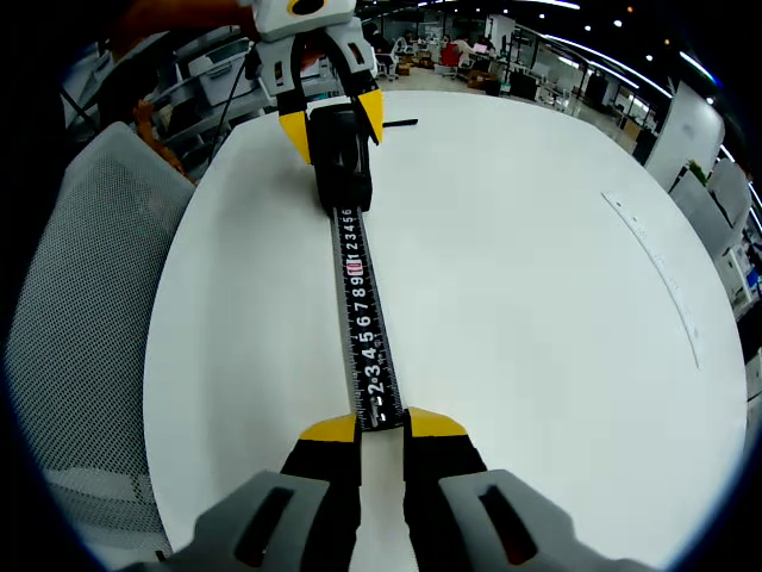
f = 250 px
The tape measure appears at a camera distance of 11.9 centimetres.
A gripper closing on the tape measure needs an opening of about 2.3 centimetres.
